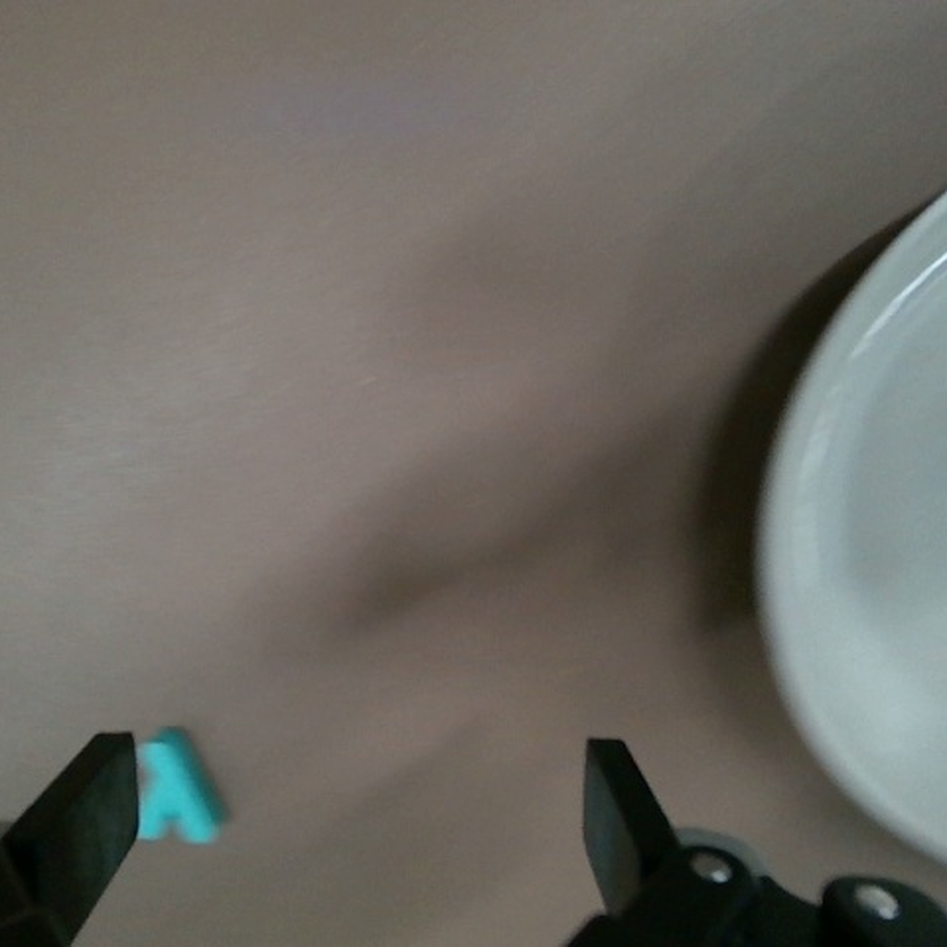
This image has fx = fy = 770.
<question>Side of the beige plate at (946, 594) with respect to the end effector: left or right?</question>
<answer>From what I can see, right.</answer>
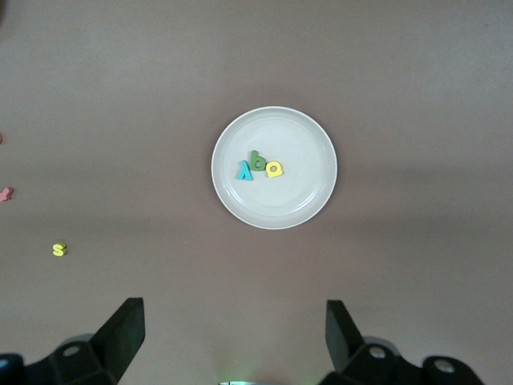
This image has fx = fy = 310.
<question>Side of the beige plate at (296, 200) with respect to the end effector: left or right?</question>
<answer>From what I can see, right.</answer>
